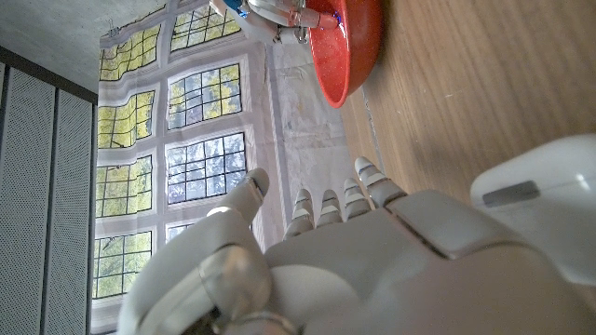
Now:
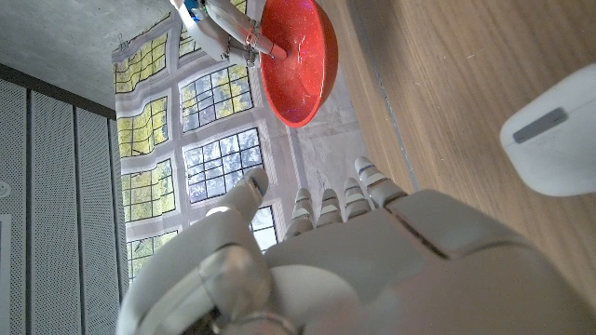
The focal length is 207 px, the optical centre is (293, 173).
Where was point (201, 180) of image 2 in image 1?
[182, 180]
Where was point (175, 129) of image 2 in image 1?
[160, 125]
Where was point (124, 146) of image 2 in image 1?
[103, 136]
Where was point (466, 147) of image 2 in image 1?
[440, 187]
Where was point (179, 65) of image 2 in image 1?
[170, 60]
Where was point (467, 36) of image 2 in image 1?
[446, 73]
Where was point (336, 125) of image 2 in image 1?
[324, 137]
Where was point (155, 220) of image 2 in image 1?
[128, 217]
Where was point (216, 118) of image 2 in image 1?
[203, 119]
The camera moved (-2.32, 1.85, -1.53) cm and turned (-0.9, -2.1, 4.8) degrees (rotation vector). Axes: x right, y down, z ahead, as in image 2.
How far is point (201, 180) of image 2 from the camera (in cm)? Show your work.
In image 1: (182, 180)
Lens distortion: small
Without the rotation = (182, 180) rotated by (0.9, 2.1, -4.8) degrees = (192, 185)
Shift in x = 192 - 201 = -9 px, too small to triangulate
Depth by eye ≈ 67.1 cm
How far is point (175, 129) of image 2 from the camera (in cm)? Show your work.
In image 1: (160, 125)
Lens distortion: small
Without the rotation = (160, 125) rotated by (0.9, 2.1, -4.8) degrees = (166, 133)
Shift in x = 166 - 175 = -9 px, too small to triangulate
Depth by eye ≈ 73.1 cm
